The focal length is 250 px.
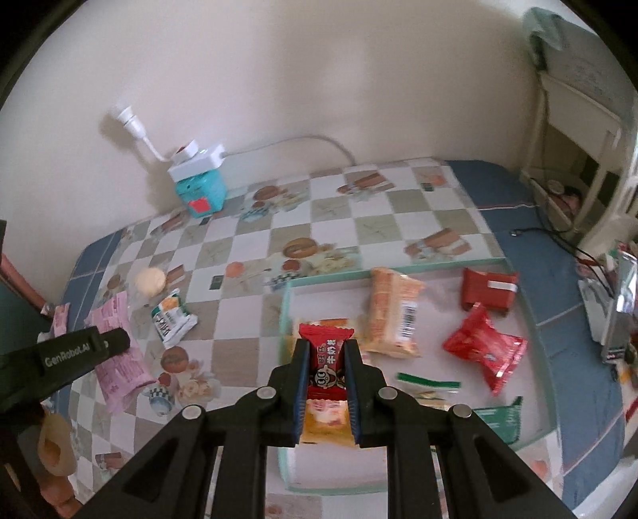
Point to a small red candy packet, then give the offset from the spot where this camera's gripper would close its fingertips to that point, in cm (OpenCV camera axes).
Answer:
[327,351], offset (0.1, -0.3, -1.5)

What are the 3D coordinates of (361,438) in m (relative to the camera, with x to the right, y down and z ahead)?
(0.011, 0.047, 0.062)

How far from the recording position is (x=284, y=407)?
7.1cm

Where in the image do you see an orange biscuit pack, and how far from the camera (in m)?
(392, 311), 0.225 m

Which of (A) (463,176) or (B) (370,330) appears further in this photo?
(A) (463,176)

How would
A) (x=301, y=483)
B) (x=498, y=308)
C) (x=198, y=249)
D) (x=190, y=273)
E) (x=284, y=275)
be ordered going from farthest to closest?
(x=198, y=249) > (x=190, y=273) > (x=284, y=275) > (x=498, y=308) > (x=301, y=483)

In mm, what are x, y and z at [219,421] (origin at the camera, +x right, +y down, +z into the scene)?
(-32, 44, 62)

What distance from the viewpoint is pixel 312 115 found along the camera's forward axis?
0.366 meters

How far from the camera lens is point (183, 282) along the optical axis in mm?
345

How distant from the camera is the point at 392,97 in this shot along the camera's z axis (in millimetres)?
338

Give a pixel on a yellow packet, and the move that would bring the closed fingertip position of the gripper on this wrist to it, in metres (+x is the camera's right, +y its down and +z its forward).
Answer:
(324, 423), offset (0.000, 0.078, 0.045)

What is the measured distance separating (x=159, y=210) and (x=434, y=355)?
2.057 ft

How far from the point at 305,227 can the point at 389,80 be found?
312 mm

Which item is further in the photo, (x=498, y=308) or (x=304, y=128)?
(x=304, y=128)

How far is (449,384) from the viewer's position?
19.6 cm

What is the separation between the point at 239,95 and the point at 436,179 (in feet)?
1.268

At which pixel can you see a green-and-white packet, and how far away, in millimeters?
[171, 319], 278 millimeters

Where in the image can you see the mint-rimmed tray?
[534,319]

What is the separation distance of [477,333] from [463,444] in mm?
186

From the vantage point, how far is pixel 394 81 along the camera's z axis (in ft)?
1.022

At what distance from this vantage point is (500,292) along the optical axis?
22.2 centimetres

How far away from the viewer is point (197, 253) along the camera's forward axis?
37.7 cm
